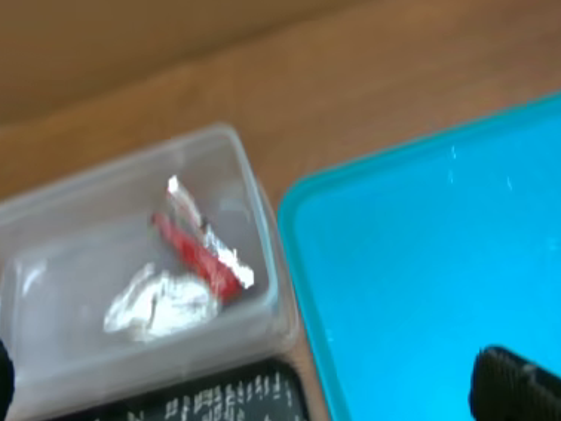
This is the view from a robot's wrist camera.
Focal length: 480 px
Operator: Give me the fingertip distance to the silver wrapper at (180, 200). Use inches. Roughly is fine.
Robot: 15
